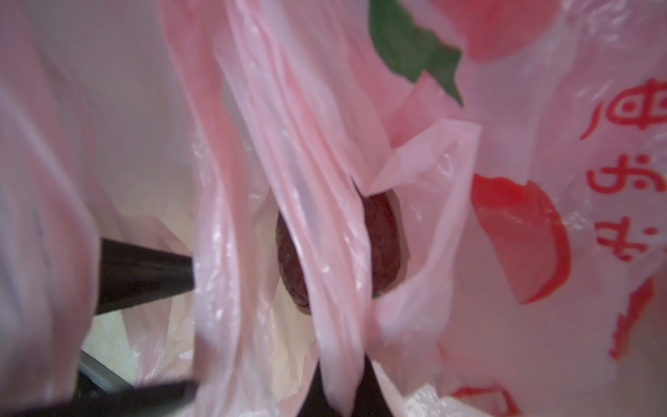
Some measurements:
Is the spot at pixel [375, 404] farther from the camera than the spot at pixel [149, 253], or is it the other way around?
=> The spot at pixel [149, 253].
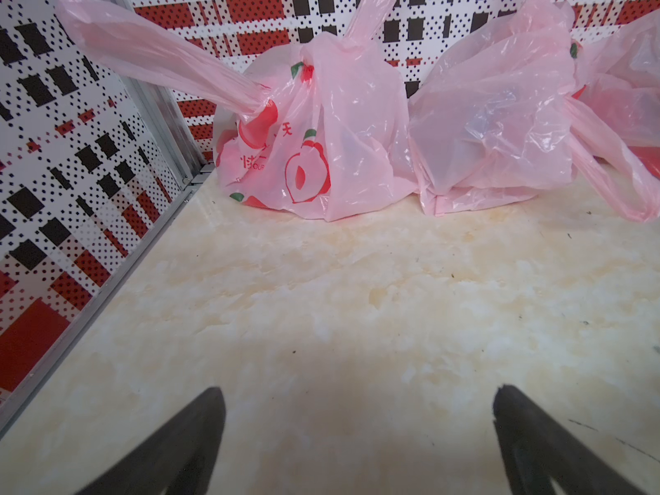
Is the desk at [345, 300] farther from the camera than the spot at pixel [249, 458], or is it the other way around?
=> The desk at [345, 300].
